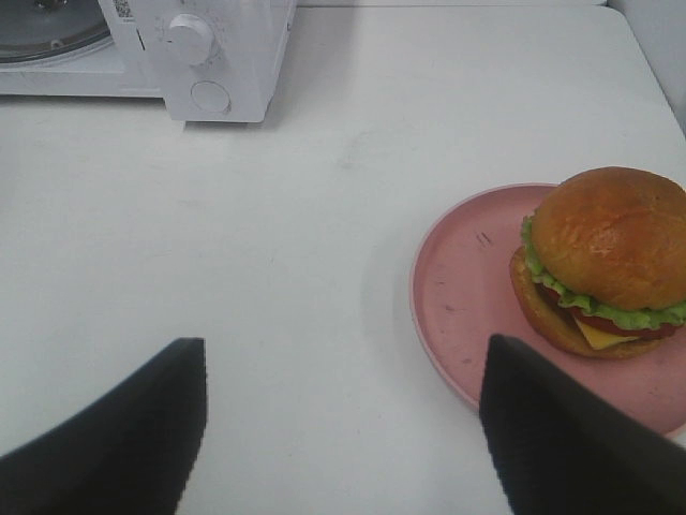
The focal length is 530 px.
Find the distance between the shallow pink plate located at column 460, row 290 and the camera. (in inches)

roughly 15.3 in

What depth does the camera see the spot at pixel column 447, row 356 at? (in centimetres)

roughly 35.6 cm

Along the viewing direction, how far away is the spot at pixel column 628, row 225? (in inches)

roughly 11.3 in

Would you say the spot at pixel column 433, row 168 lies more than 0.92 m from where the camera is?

nope

